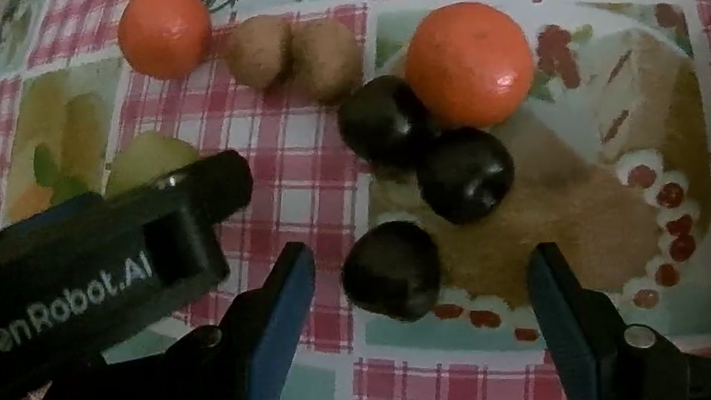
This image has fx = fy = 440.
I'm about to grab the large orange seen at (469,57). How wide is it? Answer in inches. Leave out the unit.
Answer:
1.4
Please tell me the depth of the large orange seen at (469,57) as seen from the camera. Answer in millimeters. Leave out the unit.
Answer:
113
